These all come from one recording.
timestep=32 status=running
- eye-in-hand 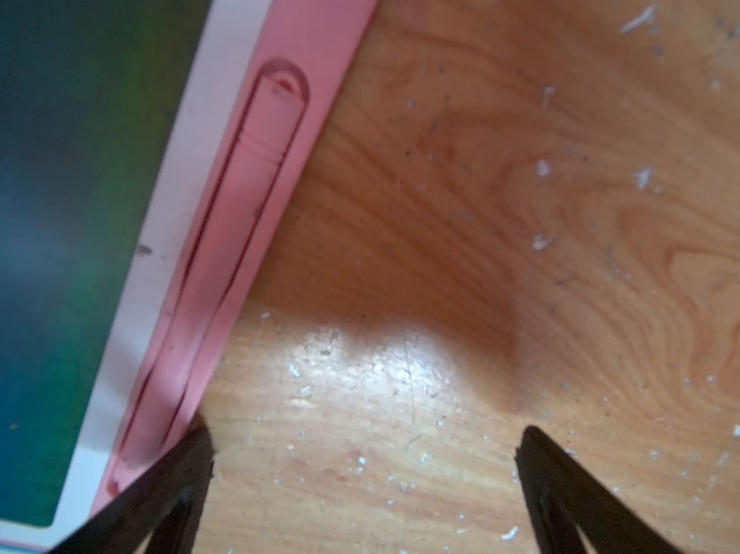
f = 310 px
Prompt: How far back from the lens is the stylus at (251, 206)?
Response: 67 millimetres

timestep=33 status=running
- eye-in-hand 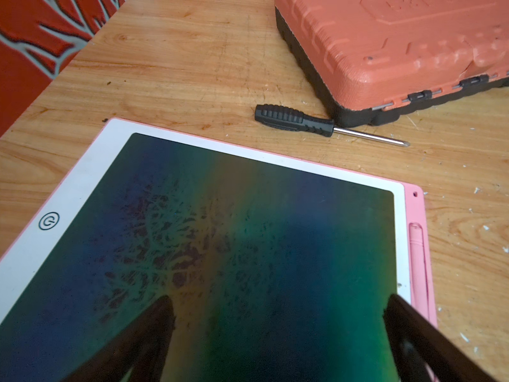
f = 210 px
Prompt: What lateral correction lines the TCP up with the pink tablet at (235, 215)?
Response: Left: 32 millimetres

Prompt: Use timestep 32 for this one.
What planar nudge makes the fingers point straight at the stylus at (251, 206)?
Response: Left: 24 millimetres, up: 69 millimetres

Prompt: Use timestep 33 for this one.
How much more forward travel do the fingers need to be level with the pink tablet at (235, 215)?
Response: 71 millimetres

